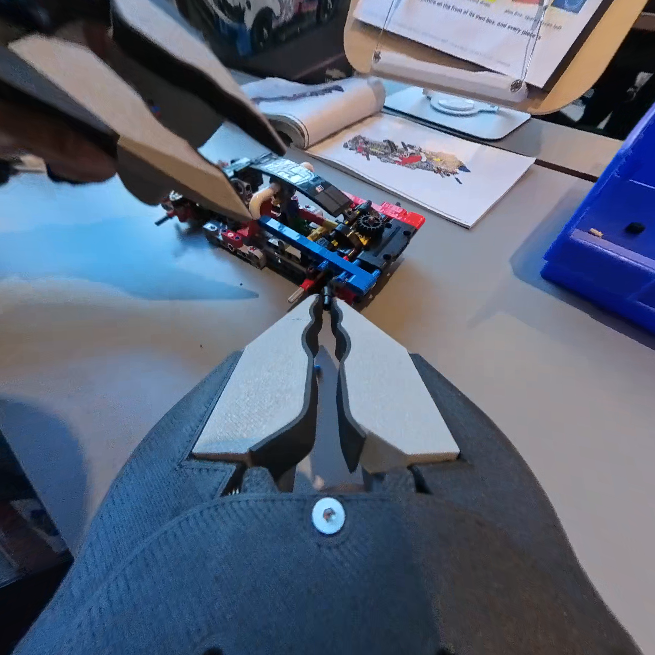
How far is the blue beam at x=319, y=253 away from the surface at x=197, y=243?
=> Taking depth into account, the blue beam at x=319, y=253 and the surface at x=197, y=243 are 144 mm apart.
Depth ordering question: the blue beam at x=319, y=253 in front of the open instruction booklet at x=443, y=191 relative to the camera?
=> yes
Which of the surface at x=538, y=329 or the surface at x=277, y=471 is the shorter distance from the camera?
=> Of the surface at x=538, y=329 and the surface at x=277, y=471, the one in front from the camera's view is the surface at x=277, y=471.
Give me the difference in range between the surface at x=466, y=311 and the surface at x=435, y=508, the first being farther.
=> The surface at x=466, y=311 is farther from the camera than the surface at x=435, y=508 by 175 mm.
